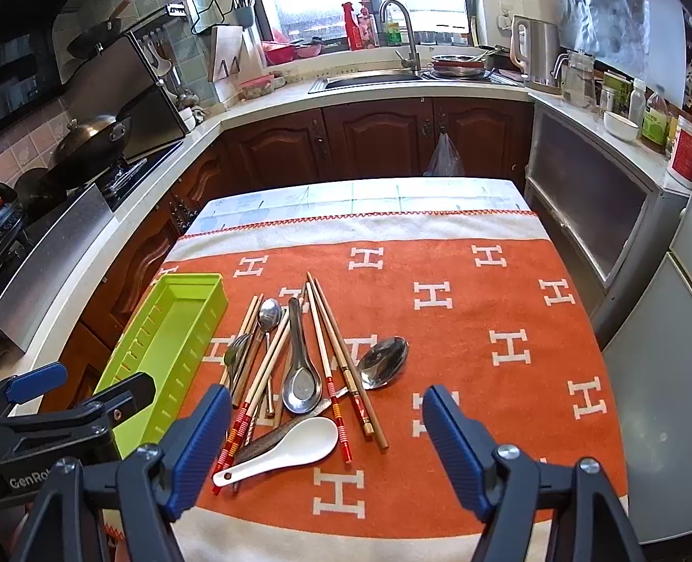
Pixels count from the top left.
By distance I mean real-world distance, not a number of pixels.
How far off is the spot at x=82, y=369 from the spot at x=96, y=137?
56.2 centimetres
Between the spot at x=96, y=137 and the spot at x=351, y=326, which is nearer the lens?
the spot at x=351, y=326
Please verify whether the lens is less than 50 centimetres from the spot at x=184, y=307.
yes
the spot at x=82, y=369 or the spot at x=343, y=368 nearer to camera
the spot at x=343, y=368
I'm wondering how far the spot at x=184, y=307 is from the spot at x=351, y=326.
25.1 centimetres
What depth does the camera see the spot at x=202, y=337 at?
34.4 centimetres
